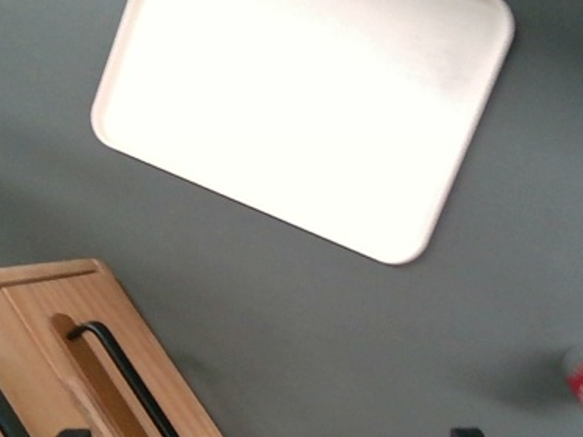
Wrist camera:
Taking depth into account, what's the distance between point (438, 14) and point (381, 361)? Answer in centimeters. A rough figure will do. approximately 34 centimeters
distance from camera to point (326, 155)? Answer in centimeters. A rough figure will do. approximately 60 centimeters
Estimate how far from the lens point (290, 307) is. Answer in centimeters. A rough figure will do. approximately 62 centimeters
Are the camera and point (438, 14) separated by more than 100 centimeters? no
